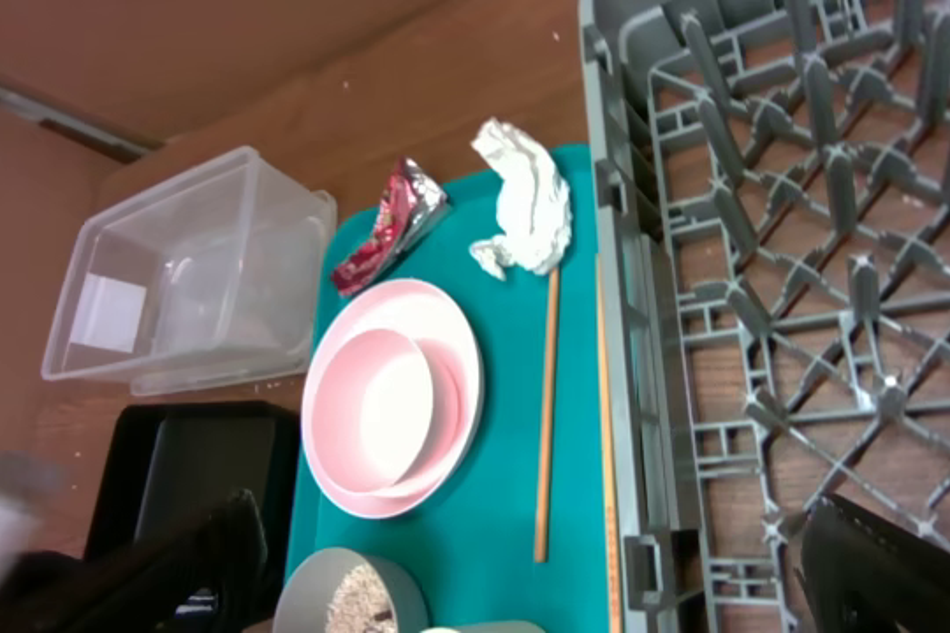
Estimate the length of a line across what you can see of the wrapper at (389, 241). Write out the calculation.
Physical span ≈ 11.7 cm
Endpoints: (360, 290), (428, 177)
Span in pixels = sqrt((428 - 360)^2 + (290 - 177)^2) = 132 px
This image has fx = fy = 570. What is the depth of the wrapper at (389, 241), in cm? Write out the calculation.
Distance from the camera = focal length * physical span / span in pixels = 570 * 11.7 / 132 = 50.5 cm
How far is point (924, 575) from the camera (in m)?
0.067
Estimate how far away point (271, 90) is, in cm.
72.0
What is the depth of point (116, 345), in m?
0.648
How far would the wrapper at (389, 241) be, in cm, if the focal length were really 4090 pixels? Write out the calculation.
Distance from the camera = focal length * physical span / span in pixels = 4090 * 11.7 / 132 = 362.5 cm
